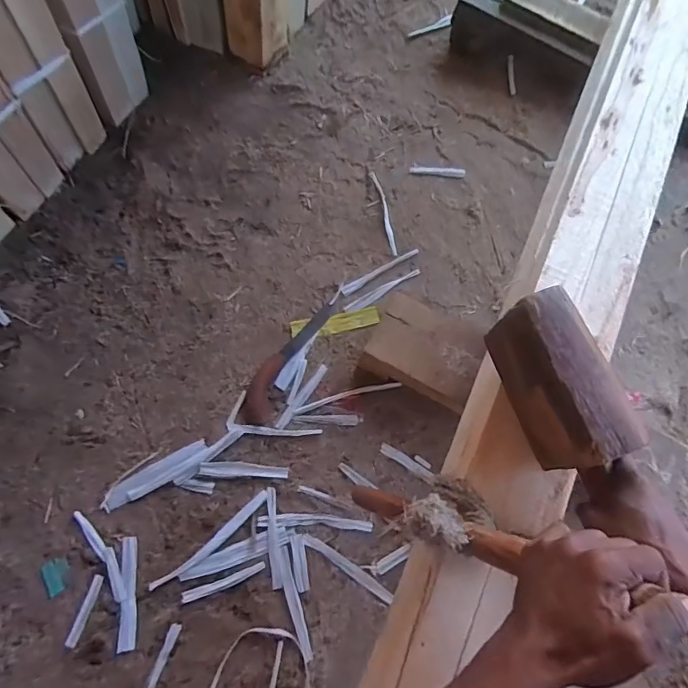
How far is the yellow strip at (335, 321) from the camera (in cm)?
84.5
